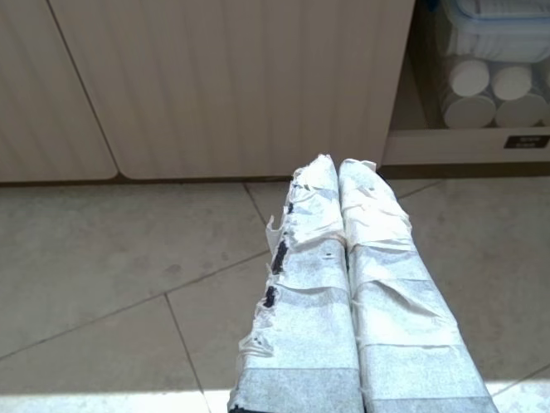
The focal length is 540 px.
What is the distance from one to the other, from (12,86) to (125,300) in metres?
0.340

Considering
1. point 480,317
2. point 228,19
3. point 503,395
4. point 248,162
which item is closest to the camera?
point 228,19

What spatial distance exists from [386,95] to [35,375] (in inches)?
24.78

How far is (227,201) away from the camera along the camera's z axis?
0.933m

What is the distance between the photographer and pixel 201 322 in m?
0.804

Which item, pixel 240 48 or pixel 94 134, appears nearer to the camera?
pixel 240 48

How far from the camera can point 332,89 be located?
74.5 centimetres

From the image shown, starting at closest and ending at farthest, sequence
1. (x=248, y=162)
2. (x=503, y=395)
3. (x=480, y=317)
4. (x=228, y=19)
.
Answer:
1. (x=228, y=19)
2. (x=503, y=395)
3. (x=480, y=317)
4. (x=248, y=162)

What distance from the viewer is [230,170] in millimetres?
891

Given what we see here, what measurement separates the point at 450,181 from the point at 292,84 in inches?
14.73

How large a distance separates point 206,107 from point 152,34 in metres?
0.135

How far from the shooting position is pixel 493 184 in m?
0.940

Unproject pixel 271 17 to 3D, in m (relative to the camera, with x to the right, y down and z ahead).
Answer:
(-0.003, -0.225, 0.648)

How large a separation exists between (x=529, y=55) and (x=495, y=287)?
1.138 feet

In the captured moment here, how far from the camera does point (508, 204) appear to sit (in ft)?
2.992

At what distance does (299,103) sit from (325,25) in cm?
13.4

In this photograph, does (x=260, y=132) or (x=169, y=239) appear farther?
(x=169, y=239)

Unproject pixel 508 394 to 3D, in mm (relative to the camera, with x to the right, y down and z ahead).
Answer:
(321, 258, 724)

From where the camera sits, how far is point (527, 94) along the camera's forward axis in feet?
2.740

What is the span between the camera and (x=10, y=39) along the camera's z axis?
0.671 metres

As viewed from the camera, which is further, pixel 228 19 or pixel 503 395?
pixel 503 395

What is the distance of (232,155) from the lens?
858mm

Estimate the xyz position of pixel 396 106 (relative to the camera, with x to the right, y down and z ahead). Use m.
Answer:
(0.211, -0.170, 0.923)
